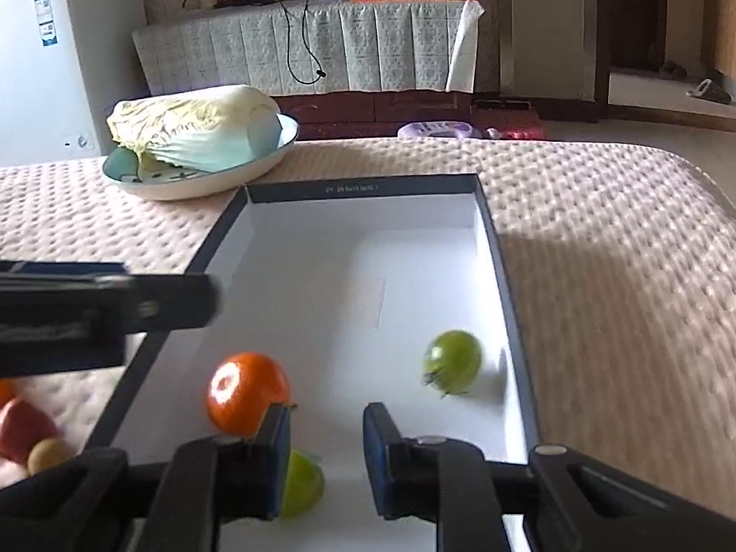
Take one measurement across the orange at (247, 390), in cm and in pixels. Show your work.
True size: about 3.9 cm
Endpoints: (212, 422), (278, 364)
Size in pixels = sqrt((278 - 212)^2 + (422 - 364)^2) = 88 px
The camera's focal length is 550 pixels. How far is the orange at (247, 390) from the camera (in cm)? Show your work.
Distance = focal length * true size / size in pixels = 550 * 3.9 / 88 = 24.4 cm
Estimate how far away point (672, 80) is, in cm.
252.3
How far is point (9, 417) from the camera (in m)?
0.23
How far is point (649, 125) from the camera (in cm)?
198.2
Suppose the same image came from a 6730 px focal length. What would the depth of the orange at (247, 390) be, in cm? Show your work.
Distance = focal length * true size / size in pixels = 6730 * 3.9 / 88 = 298.3 cm
